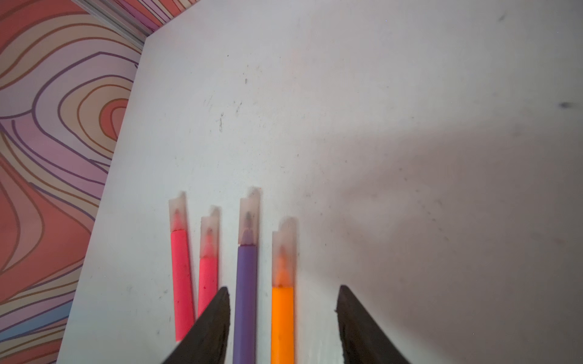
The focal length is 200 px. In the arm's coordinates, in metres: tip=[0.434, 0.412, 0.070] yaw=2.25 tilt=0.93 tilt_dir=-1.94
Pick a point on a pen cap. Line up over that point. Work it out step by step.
Pen cap: at (177, 203)
Where the gripper would land: (321, 282)
Error right in the image ≈ -0.164 m
Error up in the image ≈ 0.067 m
Image right, in the arm's axes = (cos(yaw), sin(yaw)) = (cos(2.25), sin(2.25)) = (-0.628, 0.778)
Image up, in the arm's axes = (-sin(yaw), cos(yaw)) = (-0.778, -0.628)
Move = error right * image right + error up * image up = -0.164 * (-0.628, 0.778) + 0.067 * (-0.778, -0.628) = (0.051, -0.170) m
Target = tip + move = (0.434, 0.412) + (0.051, -0.170) = (0.485, 0.242) m
Length of the move = sqrt(0.051^2 + (-0.170)^2) = 0.177 m
Lined up before the move (within 0.02 m)? 0.177 >= 0.02, so no
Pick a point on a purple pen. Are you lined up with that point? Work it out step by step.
Purple pen: at (246, 292)
Where the gripper would land: (321, 282)
Error right in the image ≈ -0.057 m
Error up in the image ≈ -0.010 m
Image right, in the arm's axes = (cos(yaw), sin(yaw)) = (cos(2.25), sin(2.25)) = (-0.628, 0.778)
Image up, in the arm's axes = (-sin(yaw), cos(yaw)) = (-0.778, -0.628)
Move = error right * image right + error up * image up = -0.057 * (-0.628, 0.778) + (-0.010) * (-0.778, -0.628) = (0.044, -0.038) m
Target = tip + move = (0.434, 0.412) + (0.044, -0.038) = (0.478, 0.374) m
Length of the move = sqrt(0.044^2 + (-0.038)^2) = 0.058 m
Lined up (within 0.02 m)? 0.058 >= 0.02, so no
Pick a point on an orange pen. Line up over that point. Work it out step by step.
Orange pen: at (284, 237)
Where the gripper would land: (321, 282)
Error right in the image ≈ -0.027 m
Error up in the image ≈ 0.028 m
Image right, in the arm's axes = (cos(yaw), sin(yaw)) = (cos(2.25), sin(2.25)) = (-0.628, 0.778)
Image up, in the arm's axes = (-sin(yaw), cos(yaw)) = (-0.778, -0.628)
Move = error right * image right + error up * image up = -0.027 * (-0.628, 0.778) + 0.028 * (-0.778, -0.628) = (-0.005, -0.039) m
Target = tip + move = (0.434, 0.412) + (-0.005, -0.039) = (0.429, 0.373) m
Length of the move = sqrt((-0.005)^2 + (-0.039)^2) = 0.039 m
Lined up before the move (within 0.02 m)? 0.039 >= 0.02, so no
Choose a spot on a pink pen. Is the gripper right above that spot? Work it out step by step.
Pink pen: at (209, 221)
Where the gripper would land: (321, 282)
Error right in the image ≈ -0.106 m
Error up in the image ≈ 0.043 m
Image right, in the arm's axes = (cos(yaw), sin(yaw)) = (cos(2.25), sin(2.25)) = (-0.628, 0.778)
Image up, in the arm's axes = (-sin(yaw), cos(yaw)) = (-0.778, -0.628)
Move = error right * image right + error up * image up = -0.106 * (-0.628, 0.778) + 0.043 * (-0.778, -0.628) = (0.033, -0.109) m
Target = tip + move = (0.434, 0.412) + (0.033, -0.109) = (0.467, 0.303) m
Length of the move = sqrt(0.033^2 + (-0.109)^2) = 0.114 m
Lined up (within 0.02 m)? 0.114 >= 0.02, so no
